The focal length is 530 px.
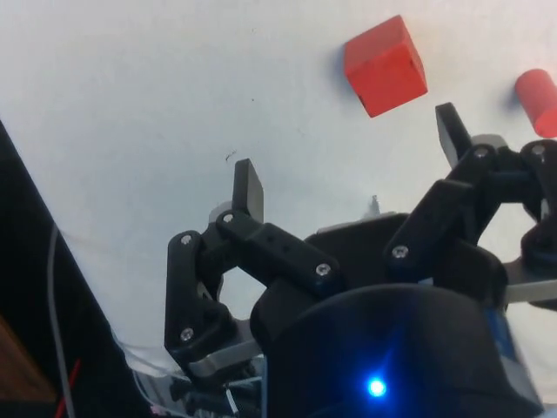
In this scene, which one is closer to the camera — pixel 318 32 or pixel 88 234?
pixel 318 32

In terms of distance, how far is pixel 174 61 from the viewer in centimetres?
46.8

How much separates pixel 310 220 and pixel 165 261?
0.648 ft

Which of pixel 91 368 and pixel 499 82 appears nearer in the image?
pixel 499 82

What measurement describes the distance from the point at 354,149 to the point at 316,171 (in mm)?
47

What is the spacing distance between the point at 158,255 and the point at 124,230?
54 mm

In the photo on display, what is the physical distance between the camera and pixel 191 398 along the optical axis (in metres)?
0.880

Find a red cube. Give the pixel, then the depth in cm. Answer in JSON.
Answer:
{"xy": [384, 65], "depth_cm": 40.0}

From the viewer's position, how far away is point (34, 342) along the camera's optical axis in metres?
1.115

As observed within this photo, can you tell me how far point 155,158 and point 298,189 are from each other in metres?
0.152

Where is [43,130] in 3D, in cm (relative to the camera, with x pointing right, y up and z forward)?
(-23.7, 8.8, 53.4)

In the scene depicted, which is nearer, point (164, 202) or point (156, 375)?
point (164, 202)

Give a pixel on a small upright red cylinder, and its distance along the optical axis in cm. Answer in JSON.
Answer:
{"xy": [538, 100], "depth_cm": 41.8}

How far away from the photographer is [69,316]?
1.145m

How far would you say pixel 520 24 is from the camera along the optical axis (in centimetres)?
41.9

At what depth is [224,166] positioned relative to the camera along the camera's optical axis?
0.546m

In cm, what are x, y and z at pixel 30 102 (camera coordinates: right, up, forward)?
(-23.9, 11.1, 51.2)

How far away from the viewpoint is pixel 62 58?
1.565 feet

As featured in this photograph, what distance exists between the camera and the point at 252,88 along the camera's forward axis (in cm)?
47.9
